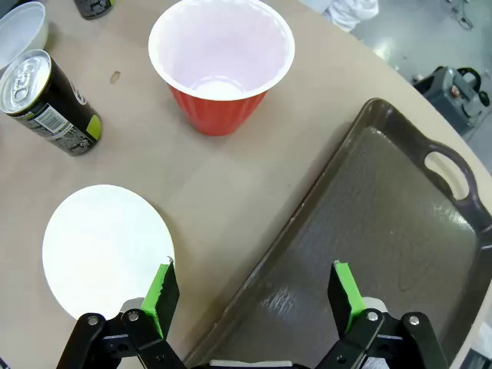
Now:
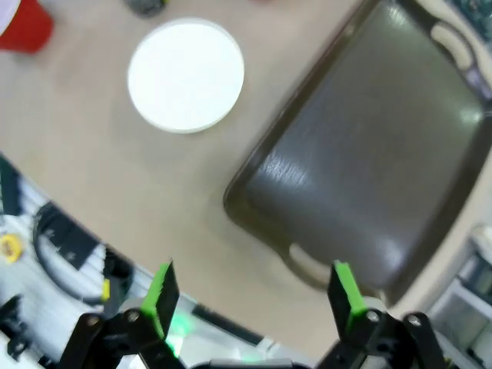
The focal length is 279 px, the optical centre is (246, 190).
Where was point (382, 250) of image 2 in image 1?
out of view
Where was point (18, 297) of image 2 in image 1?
out of view
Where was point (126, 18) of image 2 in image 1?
[56, 152]
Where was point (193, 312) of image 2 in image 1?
out of view
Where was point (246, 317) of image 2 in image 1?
out of view
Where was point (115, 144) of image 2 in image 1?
[44, 306]
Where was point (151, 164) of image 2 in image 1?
hidden
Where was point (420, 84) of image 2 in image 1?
[410, 235]
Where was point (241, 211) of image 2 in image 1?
out of view
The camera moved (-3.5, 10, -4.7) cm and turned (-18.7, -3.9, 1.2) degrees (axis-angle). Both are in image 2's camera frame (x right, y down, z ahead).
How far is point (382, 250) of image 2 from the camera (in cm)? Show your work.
Same point in image 1: out of view, so can't triangulate
Depth ≈ 33.7 cm
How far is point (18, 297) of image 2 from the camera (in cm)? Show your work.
Same point in image 1: out of view, so can't triangulate
Depth ≈ 40.0 cm
